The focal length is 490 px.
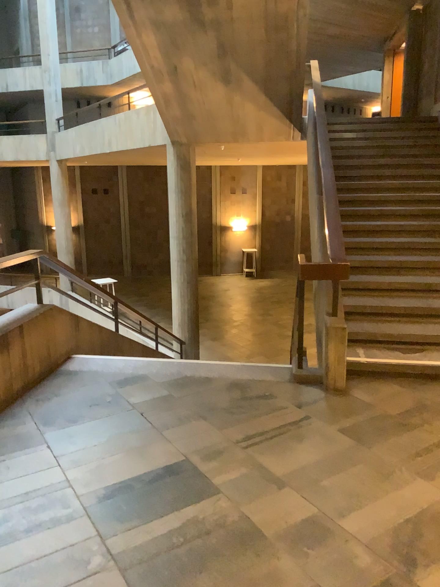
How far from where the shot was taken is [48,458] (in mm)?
2656

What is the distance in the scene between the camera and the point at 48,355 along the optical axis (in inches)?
151

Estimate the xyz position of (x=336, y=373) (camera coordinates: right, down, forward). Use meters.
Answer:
(0.84, 0.62, 3.45)

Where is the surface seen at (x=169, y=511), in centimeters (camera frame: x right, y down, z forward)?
(-23, 103, 223)

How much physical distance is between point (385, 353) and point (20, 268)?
290 centimetres

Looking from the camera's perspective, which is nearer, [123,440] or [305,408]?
[123,440]

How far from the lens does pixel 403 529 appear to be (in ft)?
6.90

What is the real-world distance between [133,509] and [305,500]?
0.81 metres

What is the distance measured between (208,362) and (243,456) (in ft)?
4.93

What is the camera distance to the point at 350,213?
4992mm

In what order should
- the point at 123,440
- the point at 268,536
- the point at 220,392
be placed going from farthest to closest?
the point at 220,392
the point at 123,440
the point at 268,536

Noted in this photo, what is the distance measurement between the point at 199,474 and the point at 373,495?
861 mm

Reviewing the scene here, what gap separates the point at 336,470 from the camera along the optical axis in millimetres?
2547

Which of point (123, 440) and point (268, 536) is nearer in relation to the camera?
point (268, 536)

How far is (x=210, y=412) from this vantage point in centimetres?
319

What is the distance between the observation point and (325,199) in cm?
403

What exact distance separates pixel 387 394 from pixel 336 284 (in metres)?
0.84

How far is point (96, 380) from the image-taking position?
3680mm

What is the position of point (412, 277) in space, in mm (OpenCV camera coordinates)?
(1802, -89, 4535)

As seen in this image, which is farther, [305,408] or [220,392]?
[220,392]

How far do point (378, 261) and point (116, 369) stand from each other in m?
2.69

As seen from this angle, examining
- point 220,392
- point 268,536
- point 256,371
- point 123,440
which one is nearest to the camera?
point 268,536

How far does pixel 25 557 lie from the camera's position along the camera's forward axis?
6.39 feet
